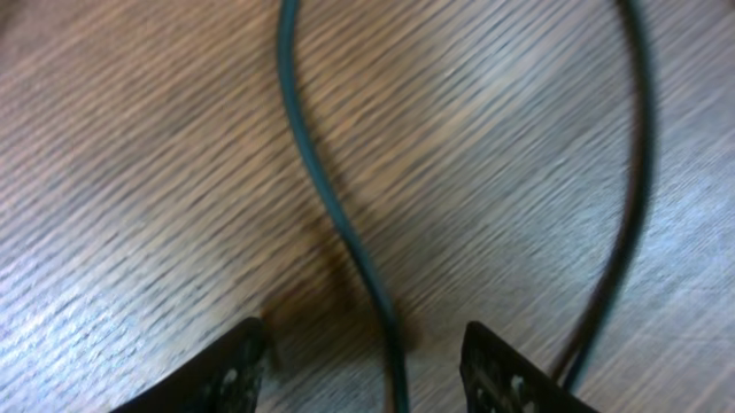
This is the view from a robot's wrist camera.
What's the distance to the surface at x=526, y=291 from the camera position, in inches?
4.5

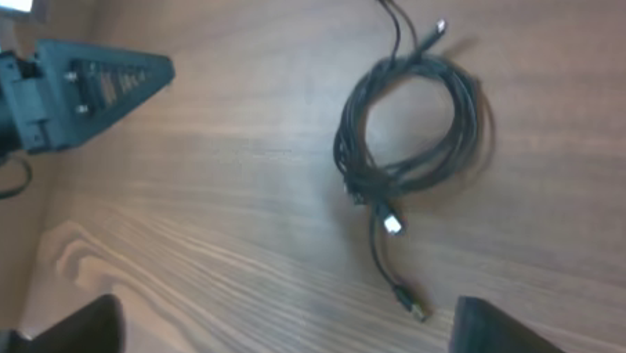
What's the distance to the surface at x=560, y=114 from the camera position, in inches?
12.7

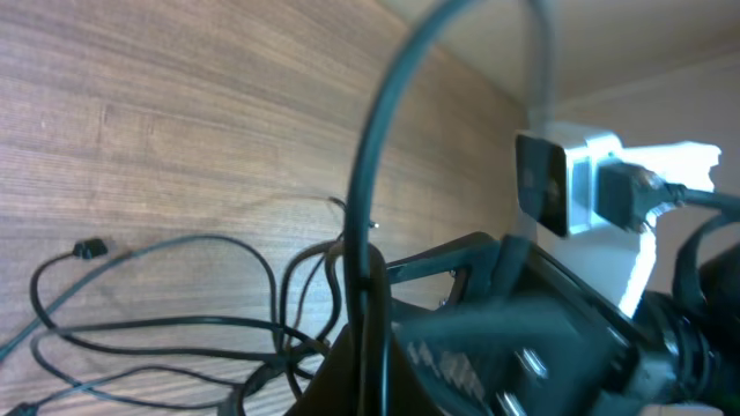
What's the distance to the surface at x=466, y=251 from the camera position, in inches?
7.4

